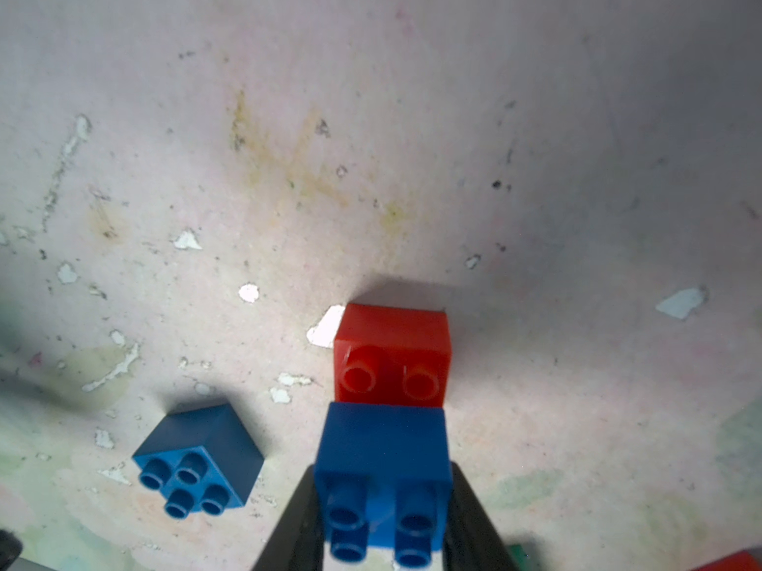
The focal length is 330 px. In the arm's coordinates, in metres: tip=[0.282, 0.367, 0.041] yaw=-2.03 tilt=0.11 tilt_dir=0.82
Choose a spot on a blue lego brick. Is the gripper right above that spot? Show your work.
Blue lego brick: at (383, 467)
Spot straight below the gripper: (376, 474)
Error right in the picture ≈ 0.003 m
Error up in the picture ≈ 0.019 m
Picture right, in the arm's axes = (cos(yaw), sin(yaw)) = (cos(-2.03), sin(-2.03)) = (-0.443, -0.896)
Picture up, in the arm's axes = (-sin(yaw), cos(yaw)) = (0.896, -0.443)
Move = error right × picture right + error up × picture up = 0.003 × (-0.443, -0.896) + 0.019 × (0.896, -0.443) = (0.016, -0.011) m
Target = tip + move = (0.282, 0.367) + (0.016, -0.011) = (0.298, 0.356) m
Distance to move = √(0.016² + (-0.011)²) = 0.019 m
Lined up (within 0.02 m)? 0.019 < 0.02, so yes
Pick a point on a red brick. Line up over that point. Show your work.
Red brick: at (393, 354)
Spot straight below the gripper: (376, 474)
Error right in the picture ≈ 0.003 m
Error up in the picture ≈ 0.034 m
Picture right, in the arm's axes = (cos(yaw), sin(yaw)) = (cos(-2.03), sin(-2.03)) = (-0.443, -0.896)
Picture up, in the arm's axes = (-sin(yaw), cos(yaw)) = (0.896, -0.443)
Move = error right × picture right + error up × picture up = 0.003 × (-0.443, -0.896) + 0.034 × (0.896, -0.443) = (0.029, -0.018) m
Target = tip + move = (0.282, 0.367) + (0.029, -0.018) = (0.311, 0.349) m
Distance to move = √(0.029² + (-0.018)²) = 0.034 m
Lined up already (within 0.02 m)? 0.034 ≥ 0.02, so no
